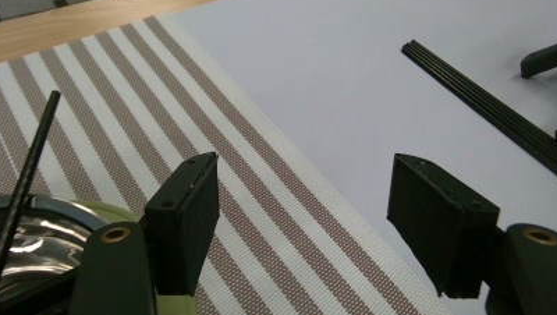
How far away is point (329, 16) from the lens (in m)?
0.319

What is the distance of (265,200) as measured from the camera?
20.2 centimetres

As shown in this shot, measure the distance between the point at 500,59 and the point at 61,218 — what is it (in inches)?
15.57

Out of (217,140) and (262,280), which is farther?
(217,140)

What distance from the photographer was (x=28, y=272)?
150 mm

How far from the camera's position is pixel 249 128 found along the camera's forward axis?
231 mm

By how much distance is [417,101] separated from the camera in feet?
0.875

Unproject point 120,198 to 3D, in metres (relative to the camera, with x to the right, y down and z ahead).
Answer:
(-0.101, 0.026, 0.193)

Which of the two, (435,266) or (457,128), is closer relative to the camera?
(435,266)

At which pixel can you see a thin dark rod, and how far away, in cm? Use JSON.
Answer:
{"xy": [27, 166], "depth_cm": 13.7}

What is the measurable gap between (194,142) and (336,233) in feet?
0.386

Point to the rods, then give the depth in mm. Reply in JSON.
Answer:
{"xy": [492, 108], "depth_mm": 268}

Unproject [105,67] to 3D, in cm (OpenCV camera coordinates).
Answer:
(-14.4, -7.5, 25.0)

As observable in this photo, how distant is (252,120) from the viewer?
23.6 centimetres

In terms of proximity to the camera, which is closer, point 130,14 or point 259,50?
point 259,50

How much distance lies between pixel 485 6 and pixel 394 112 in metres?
0.234

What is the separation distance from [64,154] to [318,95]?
0.194 metres

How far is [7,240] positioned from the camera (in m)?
0.120

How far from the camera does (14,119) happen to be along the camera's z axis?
0.707 feet
